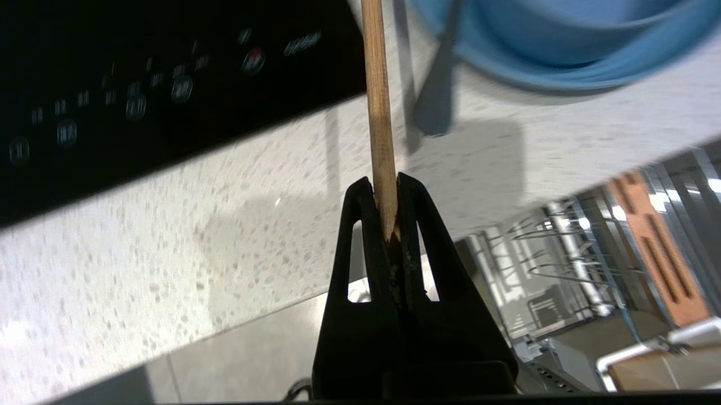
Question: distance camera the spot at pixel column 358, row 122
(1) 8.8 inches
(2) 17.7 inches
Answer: 1

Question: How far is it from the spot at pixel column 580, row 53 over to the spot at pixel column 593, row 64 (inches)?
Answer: 0.6 inches

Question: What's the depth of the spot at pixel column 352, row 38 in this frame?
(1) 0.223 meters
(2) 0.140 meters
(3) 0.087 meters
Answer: 1

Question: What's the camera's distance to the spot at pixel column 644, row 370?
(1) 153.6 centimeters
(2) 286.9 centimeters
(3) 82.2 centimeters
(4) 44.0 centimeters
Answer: 4

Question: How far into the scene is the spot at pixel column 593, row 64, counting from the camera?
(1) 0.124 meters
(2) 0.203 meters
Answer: 2

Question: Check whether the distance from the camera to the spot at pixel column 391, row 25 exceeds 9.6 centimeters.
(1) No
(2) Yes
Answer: 2

